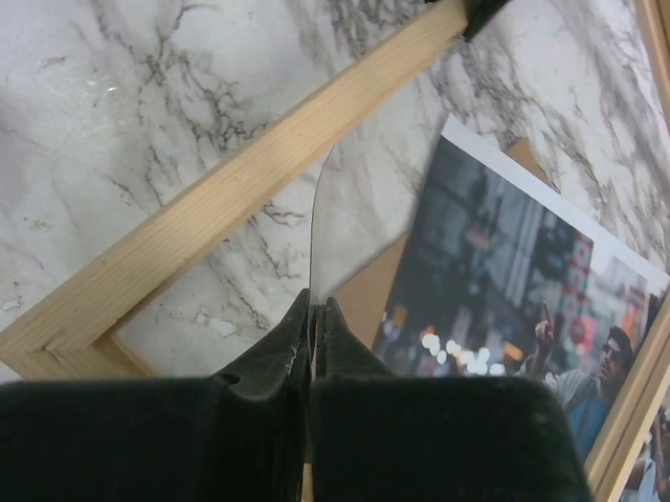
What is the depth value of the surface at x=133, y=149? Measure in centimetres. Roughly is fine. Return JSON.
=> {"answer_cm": 19}
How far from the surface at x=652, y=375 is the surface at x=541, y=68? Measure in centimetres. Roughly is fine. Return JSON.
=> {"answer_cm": 27}
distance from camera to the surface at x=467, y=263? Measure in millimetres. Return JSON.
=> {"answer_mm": 264}
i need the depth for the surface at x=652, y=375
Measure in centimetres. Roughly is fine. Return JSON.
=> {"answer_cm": 34}
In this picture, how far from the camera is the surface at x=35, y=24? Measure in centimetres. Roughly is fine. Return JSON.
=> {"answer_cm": 17}
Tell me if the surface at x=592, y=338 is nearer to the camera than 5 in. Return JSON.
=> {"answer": false}
